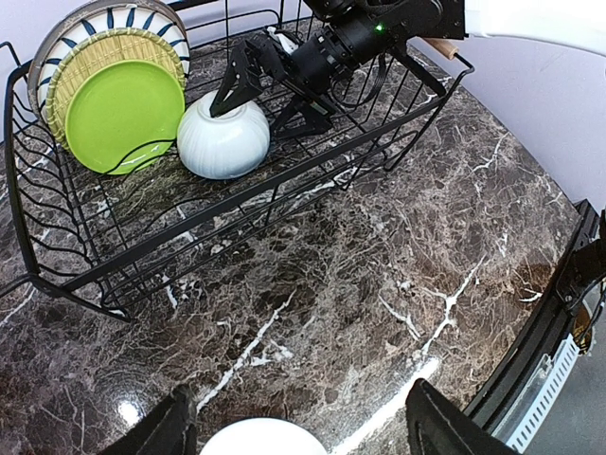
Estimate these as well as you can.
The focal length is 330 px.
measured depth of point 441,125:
51.7cm
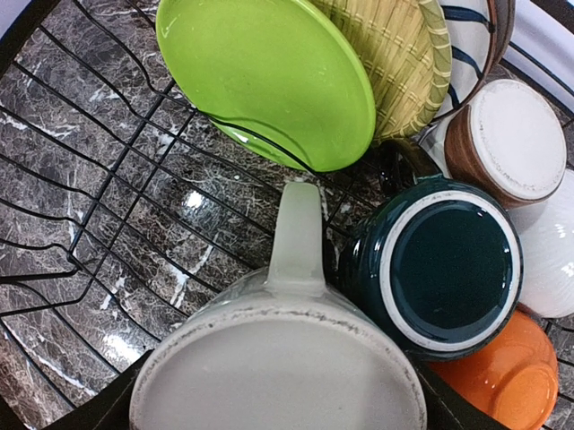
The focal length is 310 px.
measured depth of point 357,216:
22.7cm
